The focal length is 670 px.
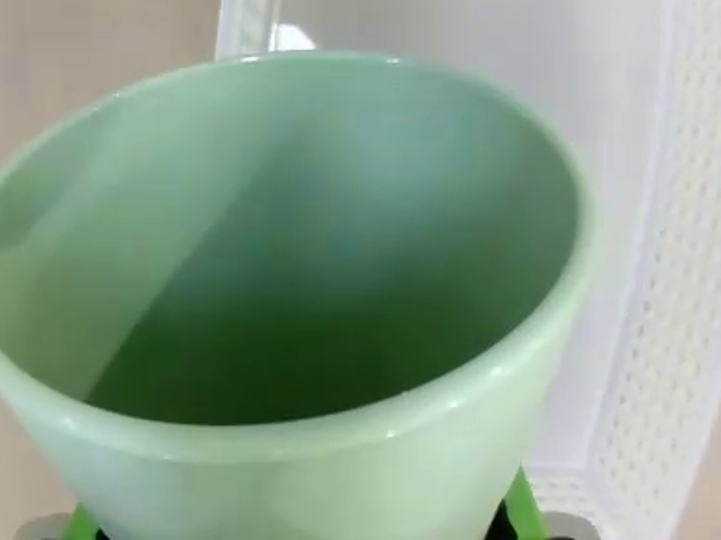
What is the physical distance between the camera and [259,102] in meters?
0.12

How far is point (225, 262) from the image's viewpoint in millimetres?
131

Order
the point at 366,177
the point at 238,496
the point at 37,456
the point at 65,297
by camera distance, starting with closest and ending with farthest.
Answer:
the point at 238,496 < the point at 65,297 < the point at 366,177 < the point at 37,456

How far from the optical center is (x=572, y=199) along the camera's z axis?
0.08 metres

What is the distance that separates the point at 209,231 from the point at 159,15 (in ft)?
0.64

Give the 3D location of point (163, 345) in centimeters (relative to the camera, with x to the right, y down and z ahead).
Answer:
(-3.9, 1.5, 12.8)

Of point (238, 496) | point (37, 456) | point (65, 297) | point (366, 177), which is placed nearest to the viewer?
point (238, 496)

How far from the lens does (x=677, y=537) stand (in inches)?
13.60

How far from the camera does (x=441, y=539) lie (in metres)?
0.08

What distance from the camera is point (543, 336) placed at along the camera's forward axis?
0.217 ft

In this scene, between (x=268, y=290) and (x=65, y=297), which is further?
(x=268, y=290)

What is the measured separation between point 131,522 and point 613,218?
290 millimetres

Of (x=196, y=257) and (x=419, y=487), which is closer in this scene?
(x=419, y=487)

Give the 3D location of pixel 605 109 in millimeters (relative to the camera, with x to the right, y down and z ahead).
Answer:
(121, -77, 308)

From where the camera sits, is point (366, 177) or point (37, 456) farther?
point (37, 456)

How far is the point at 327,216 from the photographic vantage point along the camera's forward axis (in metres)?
0.13

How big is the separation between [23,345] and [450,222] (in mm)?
74

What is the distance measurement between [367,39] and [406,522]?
0.26m

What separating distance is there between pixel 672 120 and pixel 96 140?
29.7cm

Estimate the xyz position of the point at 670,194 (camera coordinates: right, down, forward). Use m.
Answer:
(0.159, -0.037, 0.317)

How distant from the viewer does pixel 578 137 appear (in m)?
0.31

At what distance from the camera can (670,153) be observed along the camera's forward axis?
0.32 meters

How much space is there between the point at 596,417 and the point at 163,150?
0.918ft
